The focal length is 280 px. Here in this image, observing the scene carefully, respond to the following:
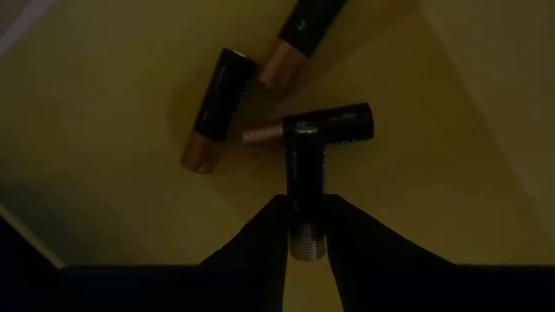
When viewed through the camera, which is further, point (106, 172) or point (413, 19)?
point (106, 172)

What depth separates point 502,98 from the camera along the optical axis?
10.9cm

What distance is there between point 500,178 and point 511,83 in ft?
0.13

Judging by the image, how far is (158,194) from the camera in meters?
0.12

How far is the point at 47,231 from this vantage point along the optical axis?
0.13 metres

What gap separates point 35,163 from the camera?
0.401 feet

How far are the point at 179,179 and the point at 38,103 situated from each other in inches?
2.56

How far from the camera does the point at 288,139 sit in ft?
0.31

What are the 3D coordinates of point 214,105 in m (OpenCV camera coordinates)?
(-0.023, -0.019, 0.101)

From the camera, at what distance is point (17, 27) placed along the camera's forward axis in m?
0.11

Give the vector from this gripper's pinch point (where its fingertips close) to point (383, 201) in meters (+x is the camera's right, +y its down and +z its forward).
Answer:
(0.035, 0.000, 0.012)

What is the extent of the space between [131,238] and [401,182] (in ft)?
0.41

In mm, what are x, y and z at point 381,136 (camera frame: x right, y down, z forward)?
(41, -9, 114)

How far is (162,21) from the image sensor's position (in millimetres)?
105

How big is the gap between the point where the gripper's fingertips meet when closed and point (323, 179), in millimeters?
17

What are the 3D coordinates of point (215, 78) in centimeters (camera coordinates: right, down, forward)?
(-2.3, -2.8, 9.9)

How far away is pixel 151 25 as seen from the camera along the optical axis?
0.345 feet

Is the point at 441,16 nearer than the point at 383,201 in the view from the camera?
Yes

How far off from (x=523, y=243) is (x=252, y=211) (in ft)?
0.41

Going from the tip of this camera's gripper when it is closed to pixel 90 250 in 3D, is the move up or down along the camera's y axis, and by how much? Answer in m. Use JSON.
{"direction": "down", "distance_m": 0.025}

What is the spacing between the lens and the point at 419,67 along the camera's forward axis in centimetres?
10.5

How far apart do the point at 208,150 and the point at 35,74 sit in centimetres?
7.7

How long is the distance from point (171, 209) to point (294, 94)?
2.94 inches

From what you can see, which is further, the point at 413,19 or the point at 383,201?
the point at 383,201

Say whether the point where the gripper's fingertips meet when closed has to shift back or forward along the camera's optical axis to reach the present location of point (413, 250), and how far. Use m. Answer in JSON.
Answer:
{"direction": "back", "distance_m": 0.046}
